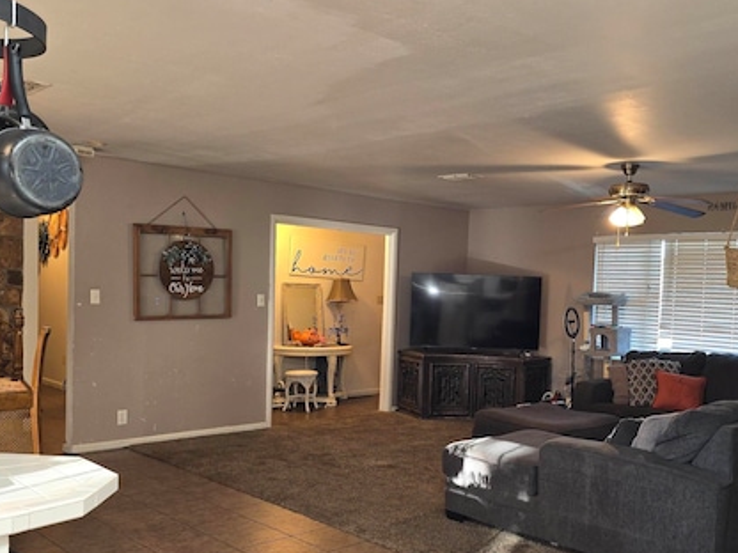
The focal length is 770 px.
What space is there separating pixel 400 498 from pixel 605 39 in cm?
319

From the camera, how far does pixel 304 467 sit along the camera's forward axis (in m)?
5.78

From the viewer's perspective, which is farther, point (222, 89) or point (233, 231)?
point (233, 231)

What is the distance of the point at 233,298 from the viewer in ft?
23.0

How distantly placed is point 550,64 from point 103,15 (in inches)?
68.3

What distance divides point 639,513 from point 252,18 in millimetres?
2777

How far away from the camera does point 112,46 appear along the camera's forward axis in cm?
335

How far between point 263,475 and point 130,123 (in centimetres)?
252

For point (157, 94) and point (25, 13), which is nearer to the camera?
point (25, 13)

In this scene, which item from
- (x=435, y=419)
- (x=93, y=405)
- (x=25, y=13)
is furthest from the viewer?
(x=435, y=419)

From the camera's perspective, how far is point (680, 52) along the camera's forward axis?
2957 mm

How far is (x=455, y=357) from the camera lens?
792 centimetres

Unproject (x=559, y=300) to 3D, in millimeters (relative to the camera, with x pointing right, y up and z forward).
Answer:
(2032, -255, 8097)

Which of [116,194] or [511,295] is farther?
[511,295]

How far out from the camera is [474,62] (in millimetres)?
3249

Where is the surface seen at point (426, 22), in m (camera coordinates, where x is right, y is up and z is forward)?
(0.21, 0.90, 2.79)

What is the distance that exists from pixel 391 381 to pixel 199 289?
99.6 inches

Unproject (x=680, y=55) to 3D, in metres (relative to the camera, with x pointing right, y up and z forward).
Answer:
(1.22, 0.86, 3.00)

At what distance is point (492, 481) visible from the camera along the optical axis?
428 centimetres

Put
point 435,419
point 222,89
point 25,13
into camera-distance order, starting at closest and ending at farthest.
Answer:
point 25,13
point 222,89
point 435,419

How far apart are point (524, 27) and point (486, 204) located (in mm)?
5717

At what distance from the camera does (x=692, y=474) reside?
3416mm

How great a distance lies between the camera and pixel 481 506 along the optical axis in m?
4.37
